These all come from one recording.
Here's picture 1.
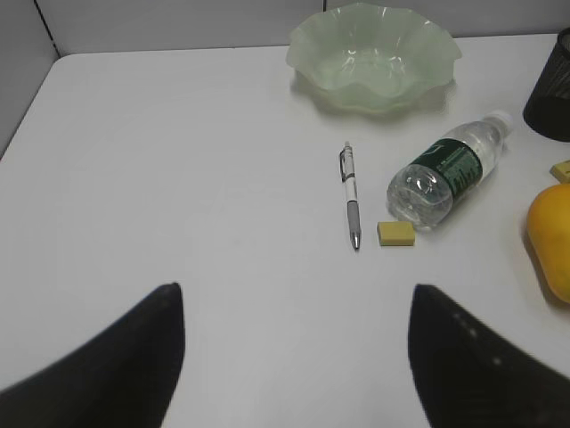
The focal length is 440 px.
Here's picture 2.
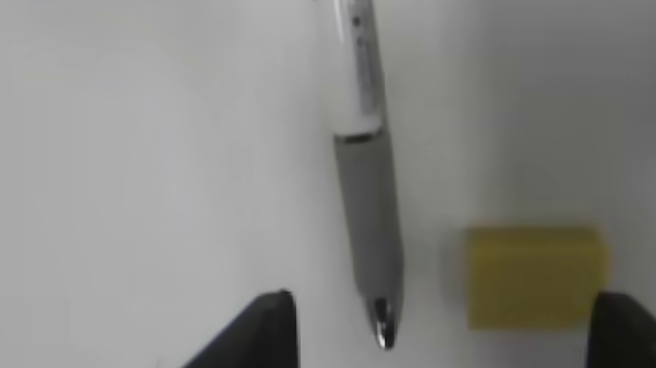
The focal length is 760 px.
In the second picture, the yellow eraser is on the right.
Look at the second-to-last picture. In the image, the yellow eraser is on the right.
